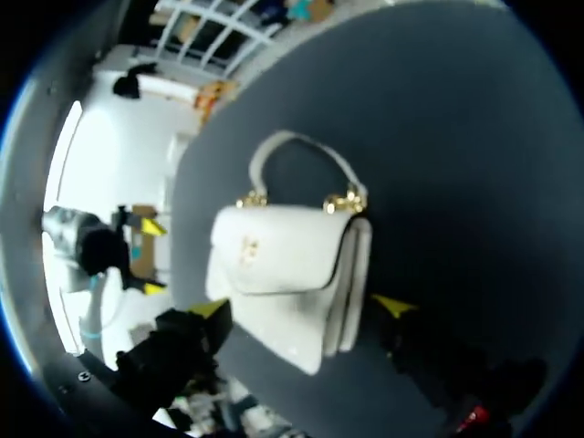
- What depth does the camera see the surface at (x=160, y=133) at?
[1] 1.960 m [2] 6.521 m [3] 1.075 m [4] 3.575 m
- 1
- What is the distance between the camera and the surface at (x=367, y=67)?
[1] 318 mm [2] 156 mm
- 2
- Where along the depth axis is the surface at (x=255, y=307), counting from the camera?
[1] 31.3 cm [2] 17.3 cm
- 2
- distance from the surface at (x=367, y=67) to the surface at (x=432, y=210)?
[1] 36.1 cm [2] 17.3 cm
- 2
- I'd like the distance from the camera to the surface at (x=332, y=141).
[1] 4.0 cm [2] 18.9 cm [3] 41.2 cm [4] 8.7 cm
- 2
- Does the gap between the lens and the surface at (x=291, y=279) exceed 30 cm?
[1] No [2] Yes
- 1
